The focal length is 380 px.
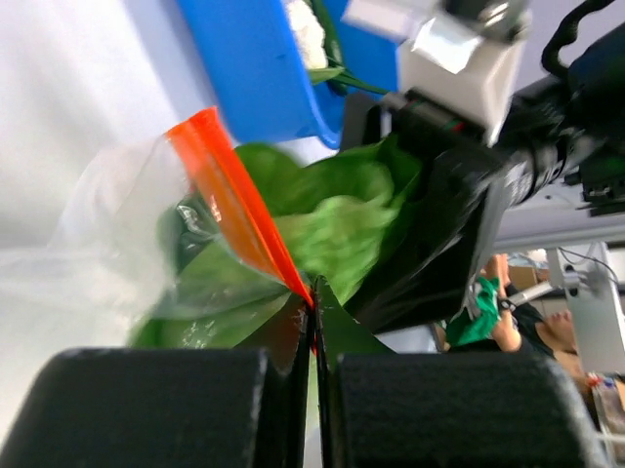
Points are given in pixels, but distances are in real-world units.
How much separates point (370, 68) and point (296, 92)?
1.201 feet

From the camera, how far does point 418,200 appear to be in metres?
0.173

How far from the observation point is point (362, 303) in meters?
0.190

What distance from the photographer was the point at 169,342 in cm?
15.6

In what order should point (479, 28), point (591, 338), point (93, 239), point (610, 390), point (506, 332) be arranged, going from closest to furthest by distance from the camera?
point (479, 28), point (93, 239), point (591, 338), point (506, 332), point (610, 390)

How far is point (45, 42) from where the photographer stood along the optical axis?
28.1 centimetres

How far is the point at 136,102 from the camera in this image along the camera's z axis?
1.113ft

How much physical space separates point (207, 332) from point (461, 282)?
0.376 ft

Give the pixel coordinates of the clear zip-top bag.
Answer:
[107, 239]

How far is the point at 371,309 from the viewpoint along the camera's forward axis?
19.3 cm

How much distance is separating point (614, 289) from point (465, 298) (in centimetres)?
96.2

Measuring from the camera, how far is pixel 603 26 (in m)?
0.589

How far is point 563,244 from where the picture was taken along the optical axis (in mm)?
752

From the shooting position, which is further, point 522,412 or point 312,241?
point 312,241

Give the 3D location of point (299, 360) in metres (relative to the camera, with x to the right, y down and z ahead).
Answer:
(-0.003, 0.024, 0.071)

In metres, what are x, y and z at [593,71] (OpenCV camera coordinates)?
(0.137, -0.078, 0.184)

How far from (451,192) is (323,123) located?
0.239 m

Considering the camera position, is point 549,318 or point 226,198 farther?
point 549,318
